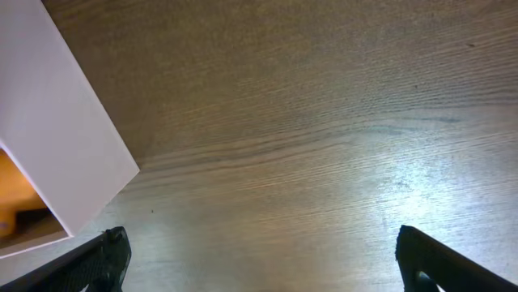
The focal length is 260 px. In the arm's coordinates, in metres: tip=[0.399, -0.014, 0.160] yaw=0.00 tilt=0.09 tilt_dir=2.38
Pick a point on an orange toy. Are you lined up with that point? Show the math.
Orange toy: pixel (20, 199)
Spot straight below the gripper: (268, 117)
Offset right in the image ≈ -0.220 m
Offset up in the image ≈ -0.064 m
Image right, in the arm's axes = (cos(yaw), sin(yaw)) = (cos(0.00), sin(0.00)) = (1.000, 0.000)
Image up, in the arm's axes = (-sin(yaw), cos(yaw)) = (0.000, 1.000)
Move = offset right × image right + offset up × image up = -0.220 × (1.000, 0.000) + (-0.064) × (0.000, 1.000) = (-0.220, -0.064) m
Goal = tip + move = (0.399, -0.014) + (-0.220, -0.064) = (0.179, -0.078) m
Length of the move = √((-0.220)² + (-0.064)²) = 0.229 m
Lined up (within 0.02 m)? 0.229 ≥ 0.02, so no
